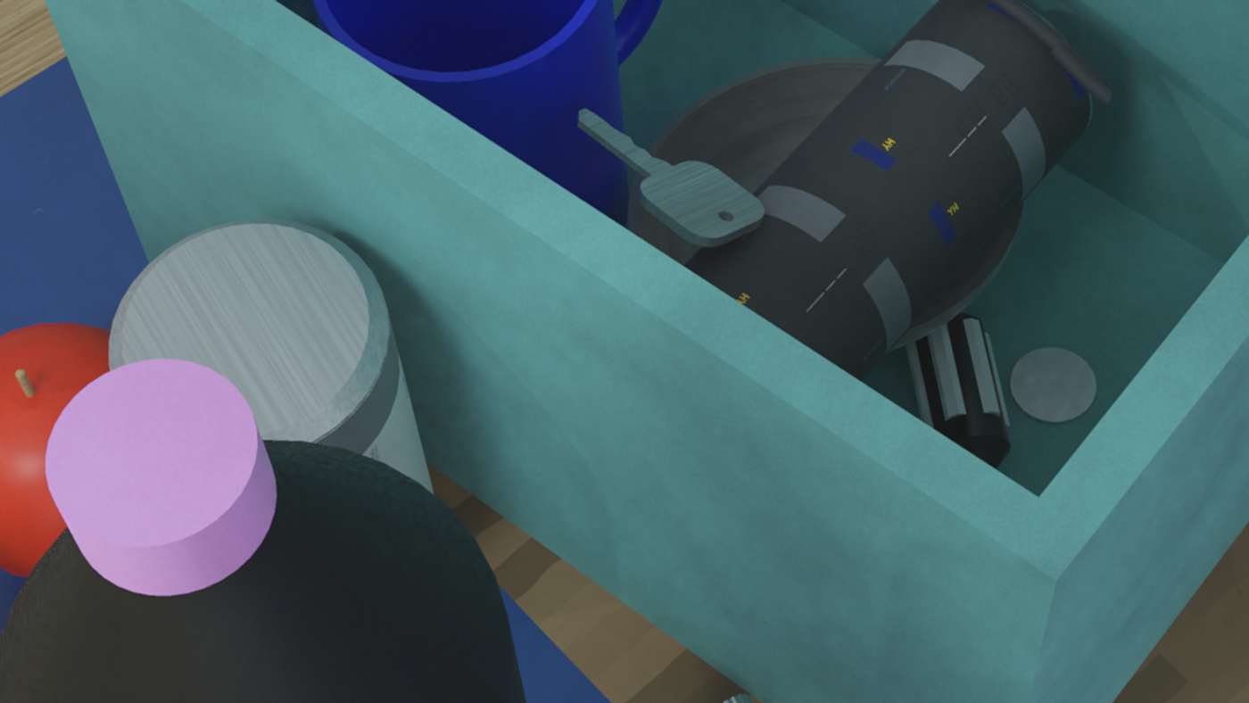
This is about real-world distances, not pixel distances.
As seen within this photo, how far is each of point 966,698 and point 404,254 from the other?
16.7cm

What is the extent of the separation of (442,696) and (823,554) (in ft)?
0.574

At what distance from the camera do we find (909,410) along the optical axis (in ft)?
2.296

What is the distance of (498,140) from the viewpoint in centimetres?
64.8

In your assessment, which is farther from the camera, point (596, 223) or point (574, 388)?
point (574, 388)

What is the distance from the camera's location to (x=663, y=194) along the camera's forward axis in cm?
61.7

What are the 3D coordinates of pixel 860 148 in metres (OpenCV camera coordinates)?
(0.059, -0.051, 0.632)

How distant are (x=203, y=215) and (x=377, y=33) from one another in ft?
0.244

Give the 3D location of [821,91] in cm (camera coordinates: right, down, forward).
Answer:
(5.8, -7.6, 73.5)

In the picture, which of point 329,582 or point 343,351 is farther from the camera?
point 343,351

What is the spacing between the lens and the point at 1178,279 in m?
0.717

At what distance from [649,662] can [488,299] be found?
0.442 feet

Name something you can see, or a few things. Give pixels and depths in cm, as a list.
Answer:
- screwdriver (962,388): 67.8 cm
- key (682,190): 62.1 cm

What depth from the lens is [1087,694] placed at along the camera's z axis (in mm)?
611

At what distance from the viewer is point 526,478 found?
65.6cm

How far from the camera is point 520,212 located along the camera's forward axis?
0.539m

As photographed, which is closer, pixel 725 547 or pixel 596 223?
pixel 596 223

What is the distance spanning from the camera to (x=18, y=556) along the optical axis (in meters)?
0.651
